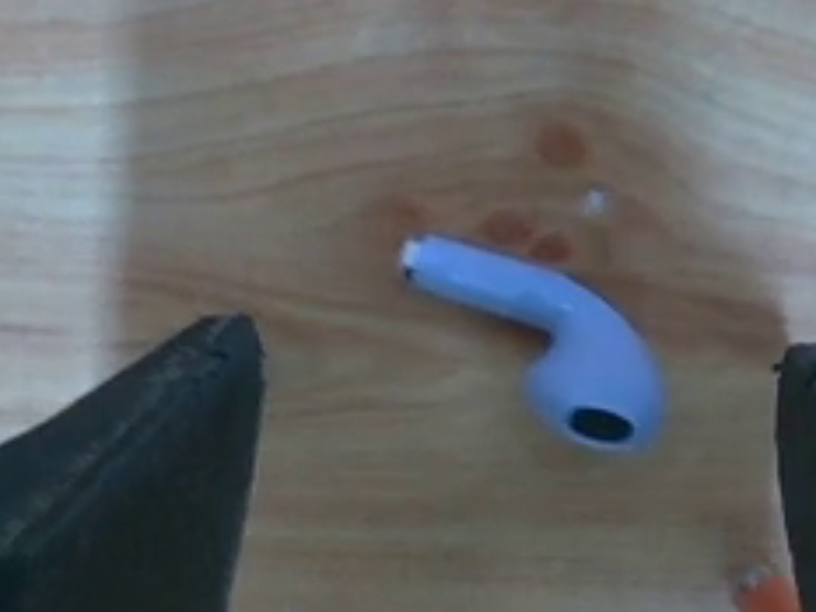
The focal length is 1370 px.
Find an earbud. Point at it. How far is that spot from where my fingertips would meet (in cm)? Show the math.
Where the fingertips would meet: pixel (505, 368), depth ≈ 14.9 cm
Earbud: pixel (597, 386), depth ≈ 14.7 cm
Ahead = object depth - fingertip depth = 14.7 - 14.9 = -0.2 cm
Right of the fingertips ≈ 1.0 cm
Down from the fingertips ≈ 0.2 cm
Distance = sqrt(ahead^2 + right^2 + down^2) = sqrt((-0.2)^2 + 1.0^2 + 0.2^2) = 1.0 cm
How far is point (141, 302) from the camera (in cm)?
15.1
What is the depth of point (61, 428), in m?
0.11
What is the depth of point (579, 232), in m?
0.15
